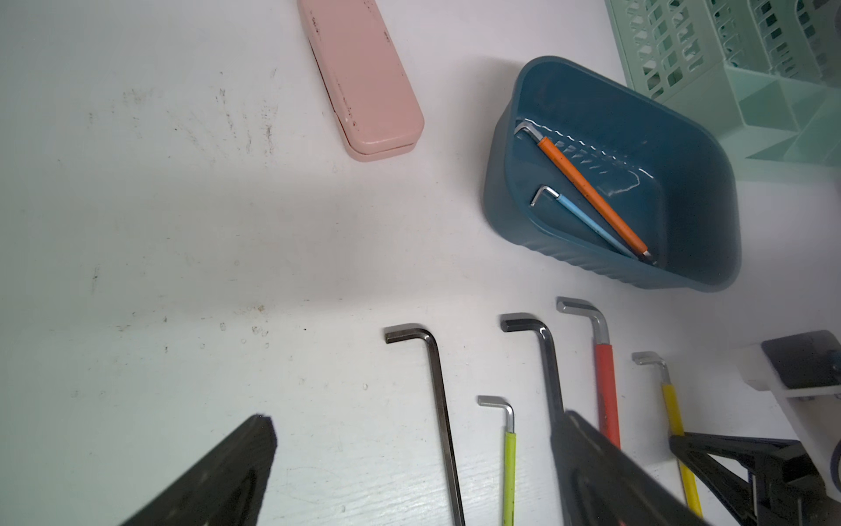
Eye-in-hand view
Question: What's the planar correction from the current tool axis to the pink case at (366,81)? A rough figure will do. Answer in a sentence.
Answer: Lining the jaws up with the pink case requires a translation of 2 inches left and 4 inches up.

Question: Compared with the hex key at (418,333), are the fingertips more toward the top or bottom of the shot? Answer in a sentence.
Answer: The fingertips are closer to the bottom edge than the hex key at (418,333).

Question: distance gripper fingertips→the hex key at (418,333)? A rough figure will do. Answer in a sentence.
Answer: The gap from the gripper tips to the hex key at (418,333) is around 6 inches.

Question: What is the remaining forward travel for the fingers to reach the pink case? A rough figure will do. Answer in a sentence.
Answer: The fingertips would draw even with the pink case after a forward move of 9 inches.

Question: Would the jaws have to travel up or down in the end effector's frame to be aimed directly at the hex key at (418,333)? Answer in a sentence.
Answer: For pointing at the hex key at (418,333), the required vertical shift in the tool frame is down.

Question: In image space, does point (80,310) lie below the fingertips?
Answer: No.

